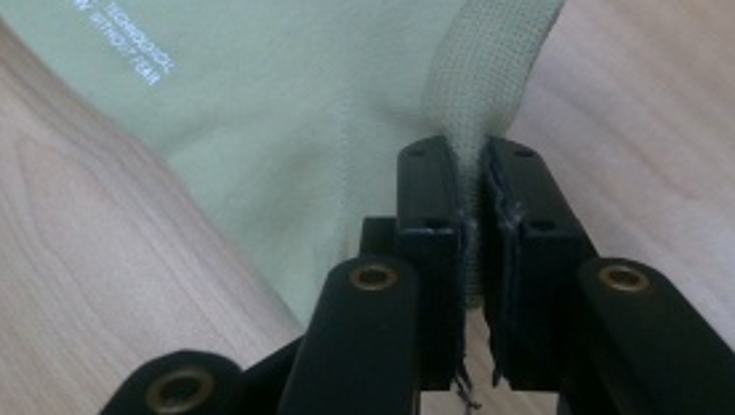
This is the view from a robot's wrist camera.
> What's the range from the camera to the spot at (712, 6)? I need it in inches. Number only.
6.5
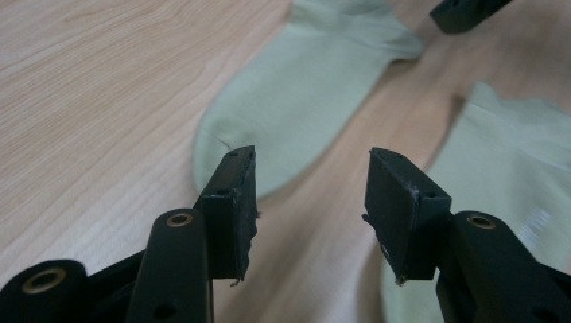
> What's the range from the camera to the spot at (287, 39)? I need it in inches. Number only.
8.1
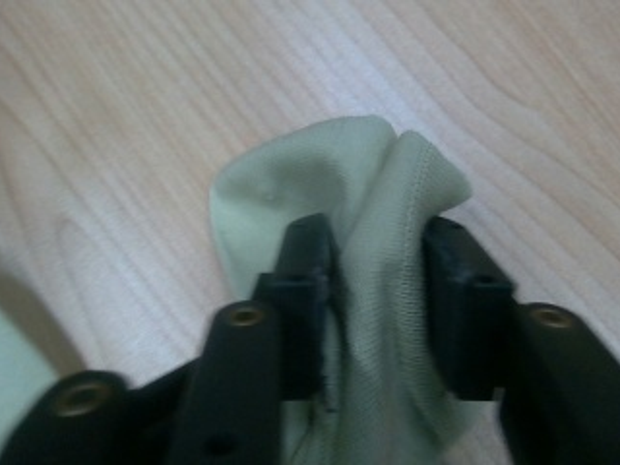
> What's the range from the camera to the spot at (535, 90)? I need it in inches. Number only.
5.0
